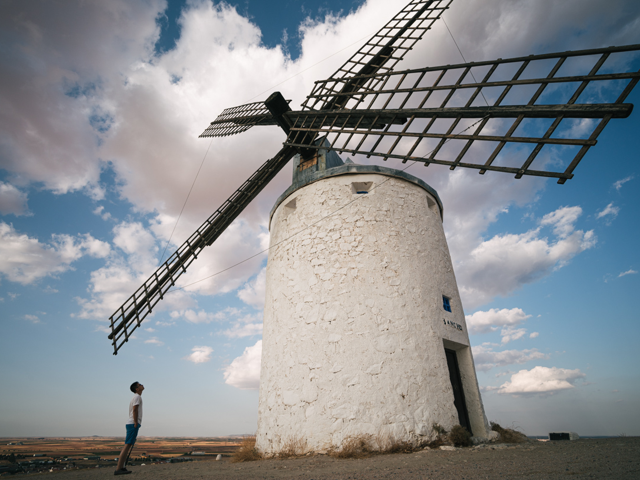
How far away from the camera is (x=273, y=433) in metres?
6.06

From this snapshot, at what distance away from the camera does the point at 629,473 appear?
9.53 feet

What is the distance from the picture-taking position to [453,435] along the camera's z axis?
5416mm

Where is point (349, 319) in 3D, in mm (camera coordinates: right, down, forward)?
(571, 1535, 6026)

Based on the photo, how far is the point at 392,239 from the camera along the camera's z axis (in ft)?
22.1

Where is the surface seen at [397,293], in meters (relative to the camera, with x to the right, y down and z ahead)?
(1.55, 1.07, 6.23)

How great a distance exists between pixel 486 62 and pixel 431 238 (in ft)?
11.9

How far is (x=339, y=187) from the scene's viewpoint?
741 centimetres

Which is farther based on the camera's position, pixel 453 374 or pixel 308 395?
pixel 453 374

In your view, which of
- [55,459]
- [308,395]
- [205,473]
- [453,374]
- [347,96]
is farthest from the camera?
[55,459]

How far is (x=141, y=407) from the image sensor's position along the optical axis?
521 cm

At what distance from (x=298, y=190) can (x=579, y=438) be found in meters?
8.71

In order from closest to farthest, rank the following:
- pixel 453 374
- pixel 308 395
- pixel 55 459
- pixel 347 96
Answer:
pixel 308 395
pixel 453 374
pixel 347 96
pixel 55 459

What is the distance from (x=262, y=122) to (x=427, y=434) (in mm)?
9931

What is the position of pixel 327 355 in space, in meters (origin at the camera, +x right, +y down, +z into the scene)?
(0.15, 2.18, 5.90)

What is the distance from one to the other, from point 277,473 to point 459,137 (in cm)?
575

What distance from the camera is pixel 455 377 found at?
22.5 feet

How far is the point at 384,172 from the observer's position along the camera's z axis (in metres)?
7.45

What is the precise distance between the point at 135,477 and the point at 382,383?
4078 mm

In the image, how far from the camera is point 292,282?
698 centimetres

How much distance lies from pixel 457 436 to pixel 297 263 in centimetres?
440

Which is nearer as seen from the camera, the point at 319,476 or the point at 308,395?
the point at 319,476

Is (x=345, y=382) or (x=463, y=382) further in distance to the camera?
(x=463, y=382)
